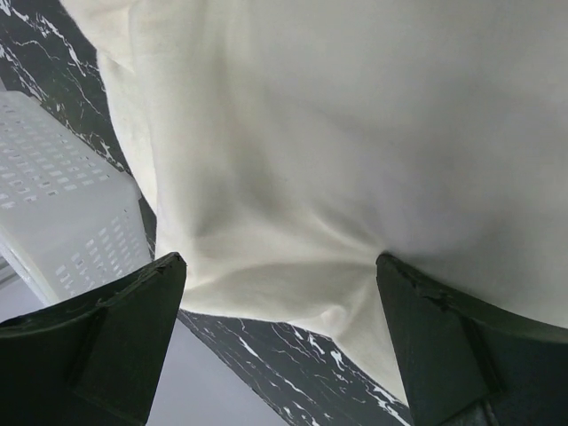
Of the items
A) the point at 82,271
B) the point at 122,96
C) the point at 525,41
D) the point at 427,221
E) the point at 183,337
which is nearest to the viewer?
the point at 525,41

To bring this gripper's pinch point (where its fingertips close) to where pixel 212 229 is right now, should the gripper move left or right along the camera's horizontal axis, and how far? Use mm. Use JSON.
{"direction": "left", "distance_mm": 32}

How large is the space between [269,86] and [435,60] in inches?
2.23

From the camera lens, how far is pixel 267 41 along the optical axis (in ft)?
0.382

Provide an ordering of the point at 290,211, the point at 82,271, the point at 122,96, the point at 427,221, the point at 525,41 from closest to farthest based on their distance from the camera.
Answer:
1. the point at 525,41
2. the point at 427,221
3. the point at 290,211
4. the point at 122,96
5. the point at 82,271

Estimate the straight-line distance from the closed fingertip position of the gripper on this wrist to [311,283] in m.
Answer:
0.018

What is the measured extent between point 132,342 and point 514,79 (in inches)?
4.91

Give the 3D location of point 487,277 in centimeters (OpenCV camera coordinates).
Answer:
(6.6, 2.0, 11.2)

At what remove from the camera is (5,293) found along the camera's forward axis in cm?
51.4

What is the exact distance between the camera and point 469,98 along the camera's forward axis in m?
0.093

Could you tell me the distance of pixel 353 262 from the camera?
0.145 m

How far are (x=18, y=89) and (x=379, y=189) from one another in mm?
440

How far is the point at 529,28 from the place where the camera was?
0.081m

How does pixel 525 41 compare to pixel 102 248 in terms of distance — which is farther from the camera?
pixel 102 248

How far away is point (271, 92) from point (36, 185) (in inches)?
8.62

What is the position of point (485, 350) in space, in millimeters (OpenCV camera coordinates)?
(41, 27, 69)

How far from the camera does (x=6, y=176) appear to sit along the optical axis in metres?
0.246

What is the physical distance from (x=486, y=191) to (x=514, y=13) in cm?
4.6

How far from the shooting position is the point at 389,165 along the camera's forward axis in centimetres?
11.5

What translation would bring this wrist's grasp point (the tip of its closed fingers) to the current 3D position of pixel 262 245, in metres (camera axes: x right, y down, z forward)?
(-0.009, -0.006, 0.011)

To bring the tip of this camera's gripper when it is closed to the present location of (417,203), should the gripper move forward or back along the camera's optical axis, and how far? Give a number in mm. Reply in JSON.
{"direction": "back", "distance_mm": 34}

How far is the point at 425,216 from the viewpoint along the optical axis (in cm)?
11.6

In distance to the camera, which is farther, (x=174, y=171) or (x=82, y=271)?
(x=82, y=271)

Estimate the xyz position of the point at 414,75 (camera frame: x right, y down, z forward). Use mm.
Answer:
(36, -39, 97)

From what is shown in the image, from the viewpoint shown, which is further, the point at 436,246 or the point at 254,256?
the point at 254,256

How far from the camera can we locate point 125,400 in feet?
0.313

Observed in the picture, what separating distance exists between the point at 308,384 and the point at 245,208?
0.225 meters
